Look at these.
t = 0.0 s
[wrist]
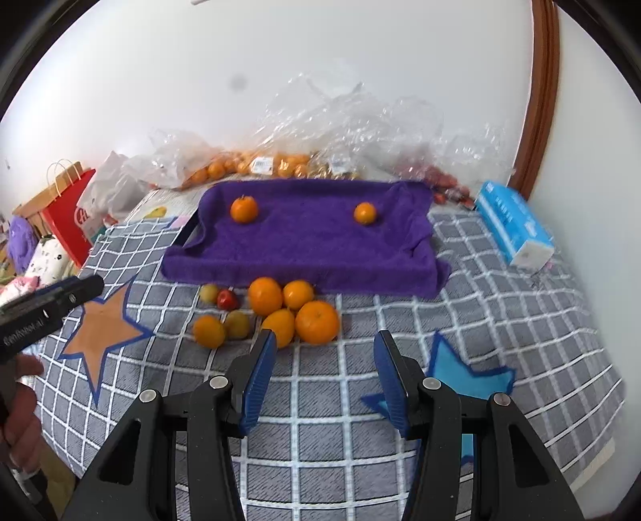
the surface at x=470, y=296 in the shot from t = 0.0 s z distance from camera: 254 mm
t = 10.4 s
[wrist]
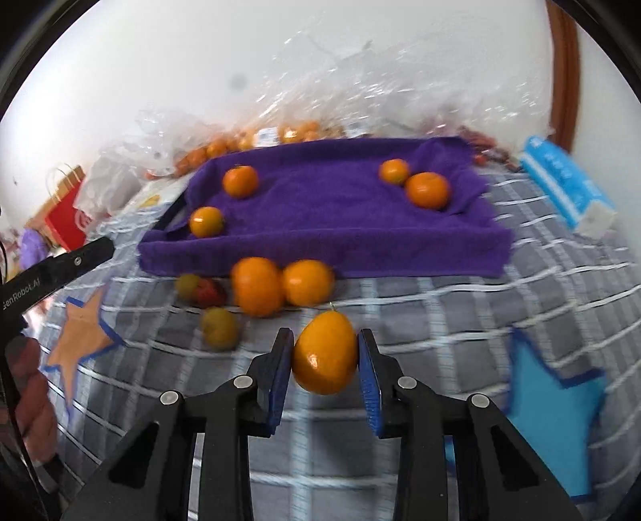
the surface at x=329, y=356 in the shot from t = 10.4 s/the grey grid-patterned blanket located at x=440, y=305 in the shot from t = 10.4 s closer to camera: The surface at x=329, y=356 in the shot from t = 10.4 s
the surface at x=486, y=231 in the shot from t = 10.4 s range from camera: 150 mm
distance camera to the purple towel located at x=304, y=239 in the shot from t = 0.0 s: 331 mm
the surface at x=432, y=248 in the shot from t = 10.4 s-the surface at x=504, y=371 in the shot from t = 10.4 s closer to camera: The surface at x=504, y=371 in the shot from t = 10.4 s
